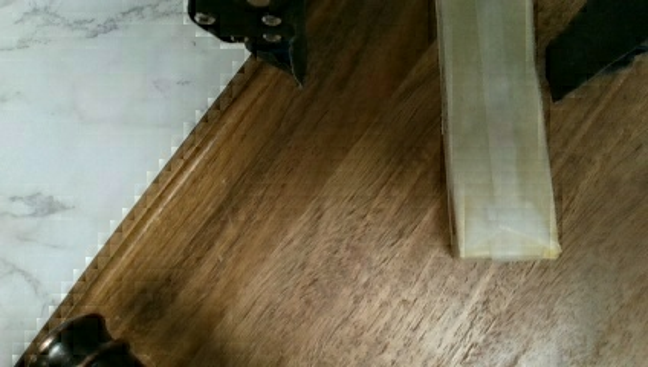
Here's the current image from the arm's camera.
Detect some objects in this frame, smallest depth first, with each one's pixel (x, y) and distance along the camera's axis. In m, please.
- shiny dark brown knob: [81, 341]; 0.140 m
- translucent beige rectangular block: [502, 201]; 0.162 m

